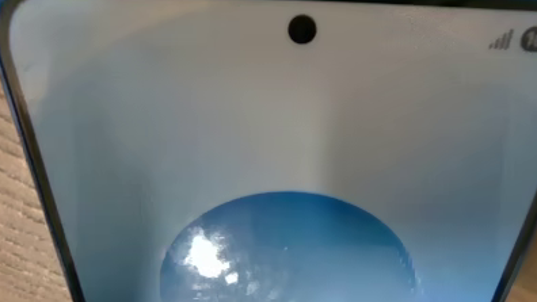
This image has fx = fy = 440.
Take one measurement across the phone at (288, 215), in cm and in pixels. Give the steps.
True size ~ 8.3 cm
Edges: (43, 208), (535, 223)
Size in the image = sqrt((535 - 43)**2 + (223 - 208)**2) = 492 px
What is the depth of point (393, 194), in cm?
7.2
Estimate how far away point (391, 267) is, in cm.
7.8
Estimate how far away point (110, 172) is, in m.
0.070
